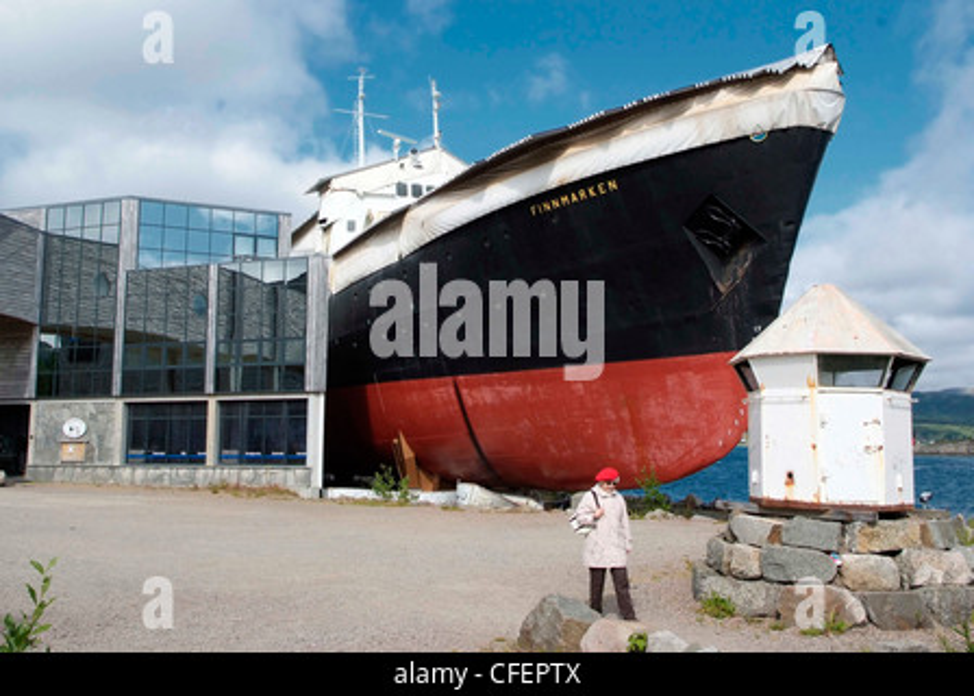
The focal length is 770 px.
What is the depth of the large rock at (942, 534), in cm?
735.2
